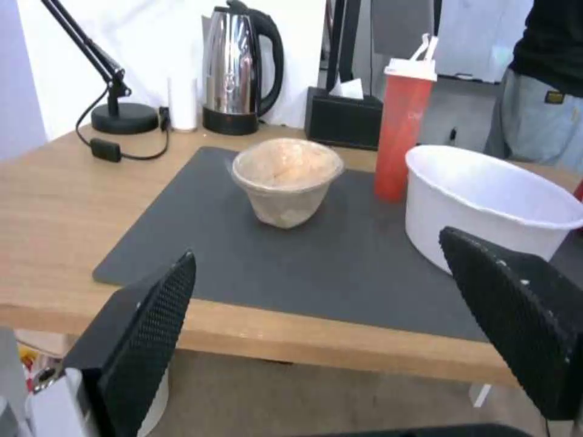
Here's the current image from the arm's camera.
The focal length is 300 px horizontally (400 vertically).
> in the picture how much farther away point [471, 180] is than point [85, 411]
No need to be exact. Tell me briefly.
Looks like 46cm.
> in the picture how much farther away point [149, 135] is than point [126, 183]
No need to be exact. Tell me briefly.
Looks like 19cm.
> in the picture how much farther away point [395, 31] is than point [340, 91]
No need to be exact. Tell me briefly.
Looks like 97cm.
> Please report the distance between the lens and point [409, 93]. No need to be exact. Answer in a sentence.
The camera is 49cm from point [409, 93].
